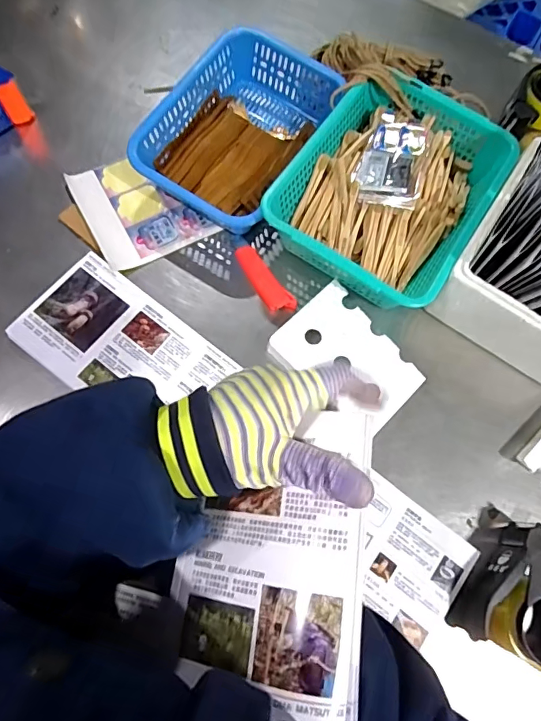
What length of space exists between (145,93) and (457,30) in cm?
63.5

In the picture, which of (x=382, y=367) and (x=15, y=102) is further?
(x=15, y=102)

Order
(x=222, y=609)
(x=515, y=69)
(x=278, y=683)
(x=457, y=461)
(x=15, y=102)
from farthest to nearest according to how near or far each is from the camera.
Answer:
1. (x=515, y=69)
2. (x=15, y=102)
3. (x=457, y=461)
4. (x=222, y=609)
5. (x=278, y=683)

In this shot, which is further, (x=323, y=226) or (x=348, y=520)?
(x=323, y=226)

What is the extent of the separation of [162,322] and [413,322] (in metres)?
0.38

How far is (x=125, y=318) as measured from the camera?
0.66 m

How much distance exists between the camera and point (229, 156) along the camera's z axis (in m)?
0.74

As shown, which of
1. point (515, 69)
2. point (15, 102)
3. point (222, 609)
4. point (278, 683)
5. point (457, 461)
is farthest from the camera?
point (515, 69)

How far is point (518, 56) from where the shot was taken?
34.93 inches

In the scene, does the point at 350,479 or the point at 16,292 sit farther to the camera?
the point at 16,292

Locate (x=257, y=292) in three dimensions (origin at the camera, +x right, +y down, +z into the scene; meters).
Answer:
(-0.020, -0.102, 0.696)

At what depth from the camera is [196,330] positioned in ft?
2.17

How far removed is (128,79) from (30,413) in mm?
778

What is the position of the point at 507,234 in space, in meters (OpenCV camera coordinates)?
(0.308, -0.163, 0.600)

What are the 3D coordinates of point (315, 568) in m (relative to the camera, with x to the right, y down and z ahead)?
(0.025, 0.116, 0.258)

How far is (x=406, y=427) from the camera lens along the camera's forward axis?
25.45 inches

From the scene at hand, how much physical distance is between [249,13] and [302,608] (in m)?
1.05

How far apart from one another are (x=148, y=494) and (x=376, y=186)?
23.48 inches

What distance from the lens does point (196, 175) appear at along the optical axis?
28.39 inches

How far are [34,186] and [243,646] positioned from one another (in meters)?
0.75

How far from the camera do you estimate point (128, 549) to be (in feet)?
0.83

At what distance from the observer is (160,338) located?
65.1 centimetres

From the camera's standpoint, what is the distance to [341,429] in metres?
0.28
